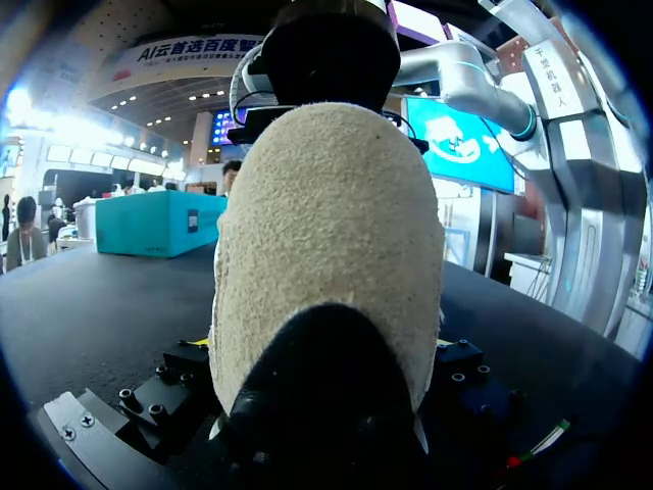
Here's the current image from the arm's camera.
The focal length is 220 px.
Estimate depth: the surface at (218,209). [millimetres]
I'd say 617 millimetres.
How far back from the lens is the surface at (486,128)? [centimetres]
That's 123.2 centimetres.
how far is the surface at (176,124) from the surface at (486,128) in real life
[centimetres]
About 843.0 centimetres, straight-line.
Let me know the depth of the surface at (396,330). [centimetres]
The surface at (396,330) sits about 5.8 centimetres away.
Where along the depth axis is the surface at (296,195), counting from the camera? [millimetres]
Around 62 millimetres.
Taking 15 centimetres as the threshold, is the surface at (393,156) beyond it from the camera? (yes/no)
no
